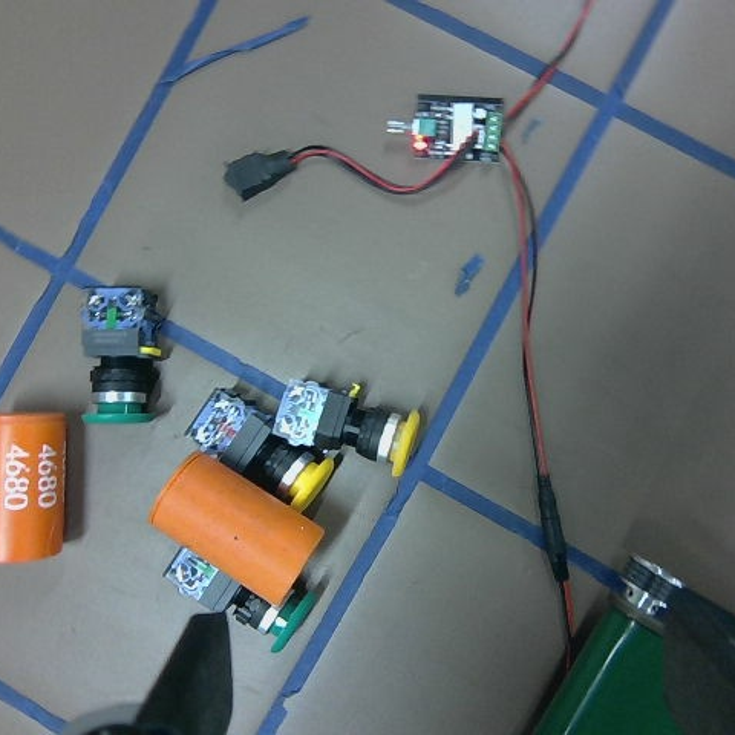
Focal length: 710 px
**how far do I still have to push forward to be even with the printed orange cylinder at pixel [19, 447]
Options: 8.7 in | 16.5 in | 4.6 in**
8.7 in

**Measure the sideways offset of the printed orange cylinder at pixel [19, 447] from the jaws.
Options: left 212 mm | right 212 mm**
left 212 mm

